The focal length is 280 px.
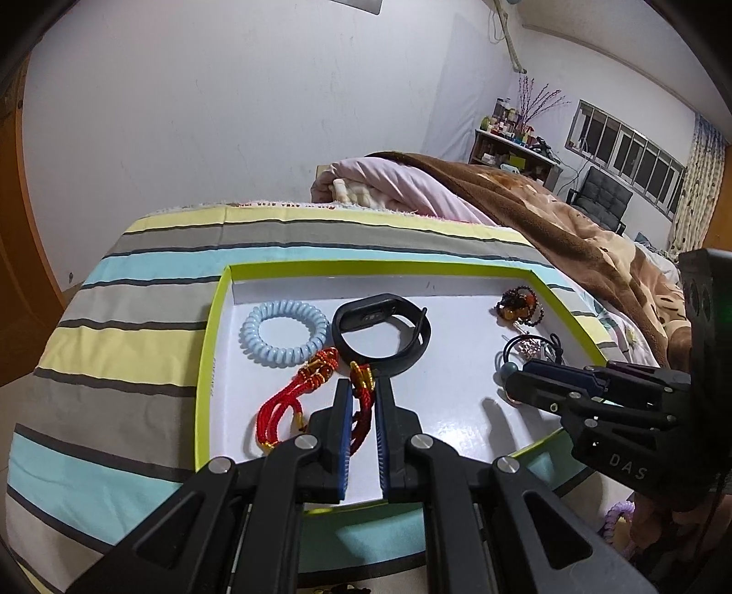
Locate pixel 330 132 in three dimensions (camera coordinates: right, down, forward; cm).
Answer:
(-15.0, -86.9, 114.5)

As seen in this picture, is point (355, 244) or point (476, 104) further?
point (476, 104)

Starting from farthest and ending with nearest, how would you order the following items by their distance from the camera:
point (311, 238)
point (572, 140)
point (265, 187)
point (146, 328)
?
point (572, 140)
point (265, 187)
point (311, 238)
point (146, 328)

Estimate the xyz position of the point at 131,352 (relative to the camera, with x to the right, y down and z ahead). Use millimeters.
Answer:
(-153, 26, 140)

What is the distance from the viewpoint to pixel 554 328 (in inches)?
8.73

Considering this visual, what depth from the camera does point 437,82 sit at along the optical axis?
4.188 feet

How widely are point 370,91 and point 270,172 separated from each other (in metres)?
0.672

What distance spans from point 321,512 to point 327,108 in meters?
1.408

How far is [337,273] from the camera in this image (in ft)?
0.655

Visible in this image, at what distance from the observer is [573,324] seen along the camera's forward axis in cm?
20.1

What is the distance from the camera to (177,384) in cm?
13.6

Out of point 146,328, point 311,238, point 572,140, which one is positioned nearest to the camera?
point 146,328

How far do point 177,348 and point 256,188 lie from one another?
1169 millimetres

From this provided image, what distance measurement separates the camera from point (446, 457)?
65 millimetres

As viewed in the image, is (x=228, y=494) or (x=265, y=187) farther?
(x=265, y=187)

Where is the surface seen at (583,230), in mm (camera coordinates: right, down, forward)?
(835, -312, 778)

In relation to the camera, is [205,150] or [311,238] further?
[205,150]

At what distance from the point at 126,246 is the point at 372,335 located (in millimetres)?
283

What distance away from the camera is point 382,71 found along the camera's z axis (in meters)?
1.041

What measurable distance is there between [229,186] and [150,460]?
3.906 feet

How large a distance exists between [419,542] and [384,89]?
1.650 metres

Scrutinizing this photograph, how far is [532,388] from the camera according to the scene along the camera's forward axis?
5.48 inches

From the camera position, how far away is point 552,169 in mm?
1631
